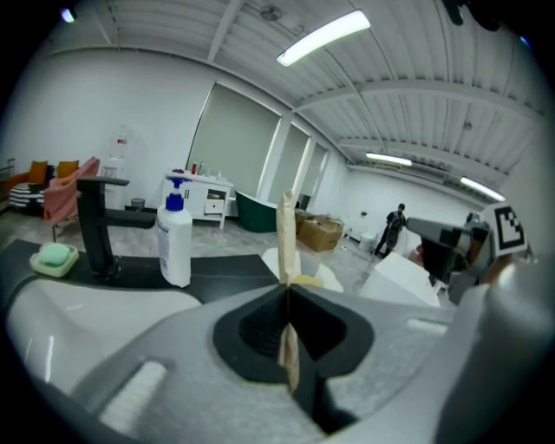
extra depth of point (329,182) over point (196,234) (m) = 2.41
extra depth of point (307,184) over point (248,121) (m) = 1.58
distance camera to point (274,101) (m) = 2.16
